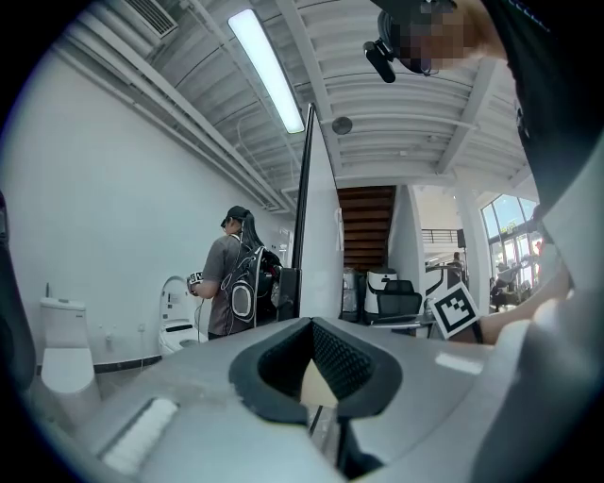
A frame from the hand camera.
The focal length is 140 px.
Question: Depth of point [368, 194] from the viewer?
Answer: 245.9 cm or so.

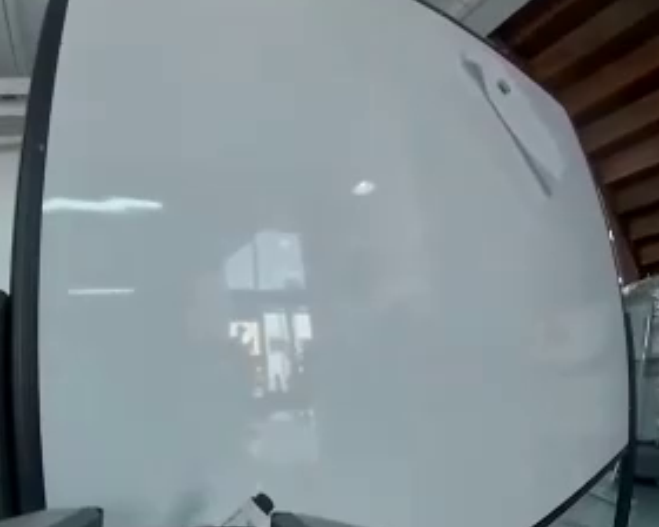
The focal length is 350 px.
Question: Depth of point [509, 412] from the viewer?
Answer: 44.8 cm or so.

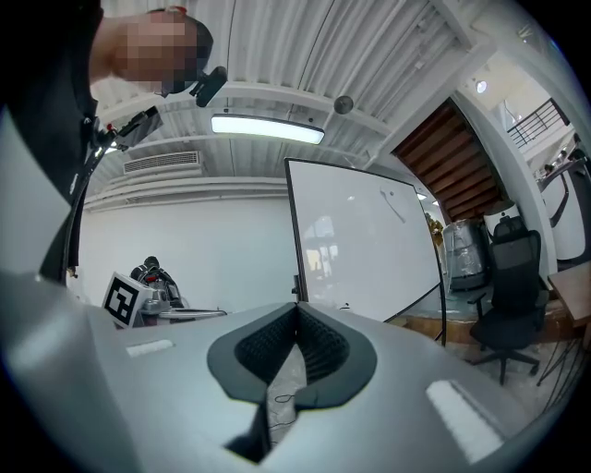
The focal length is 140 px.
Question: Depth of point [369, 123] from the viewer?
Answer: 139.8 cm or so.

